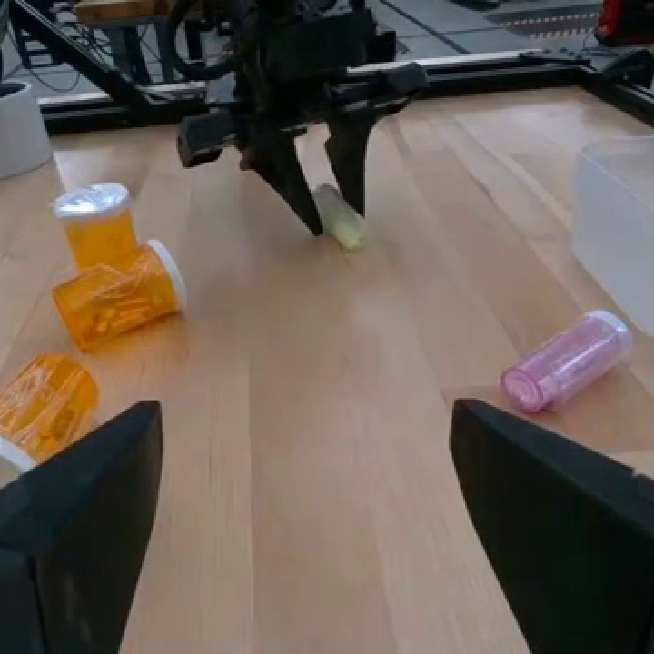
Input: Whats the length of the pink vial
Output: 67 millimeters
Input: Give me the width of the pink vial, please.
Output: 26 millimeters
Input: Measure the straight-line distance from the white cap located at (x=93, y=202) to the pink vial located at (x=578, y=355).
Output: 270 millimeters
